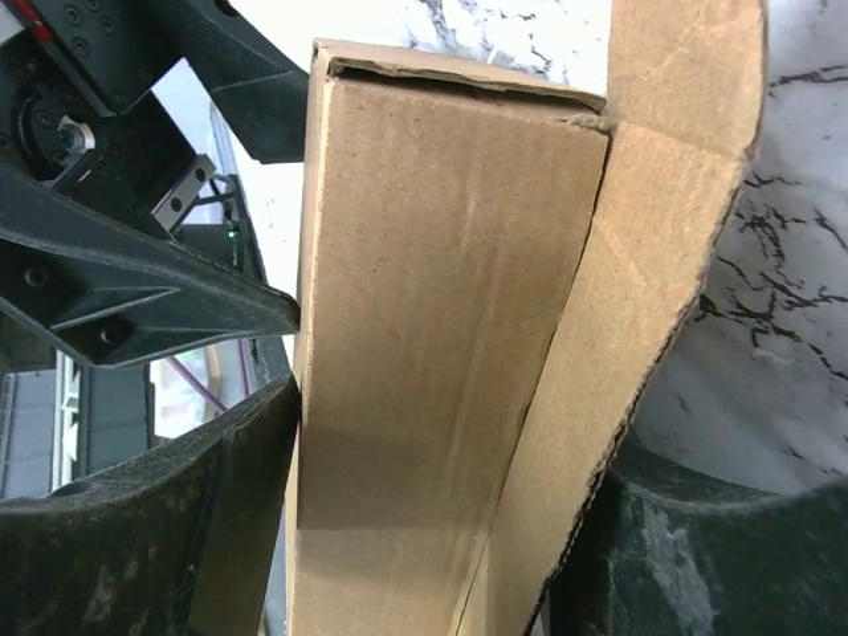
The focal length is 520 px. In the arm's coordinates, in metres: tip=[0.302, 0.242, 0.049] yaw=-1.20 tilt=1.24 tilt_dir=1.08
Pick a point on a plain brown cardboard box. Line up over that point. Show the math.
Plain brown cardboard box: at (481, 343)
Spot straight below the gripper: (504, 372)
Offset right in the picture ~ 0.055 m (measured in the arm's xy plane; from this camera angle, the point appears left of the landing spot)
Offset up in the picture ~ 0.018 m
Picture right, in the arm's axes = (cos(yaw), sin(yaw)) = (cos(-1.20), sin(-1.20)) = (0.362, -0.932)
Picture up, in the arm's axes = (-sin(yaw), cos(yaw)) = (0.932, 0.362)
Move = offset right * picture right + offset up * picture up = 0.055 * (0.362, -0.932) + 0.018 * (0.932, 0.362) = (0.037, -0.045) m
New position = tip + move = (0.302, 0.242) + (0.037, -0.045) = (0.339, 0.197) m
Length of the move = sqrt(0.037**2 + (-0.045)**2) = 0.058 m
Lined up before the move (within 0.02 m)? 0.058 >= 0.02, so no
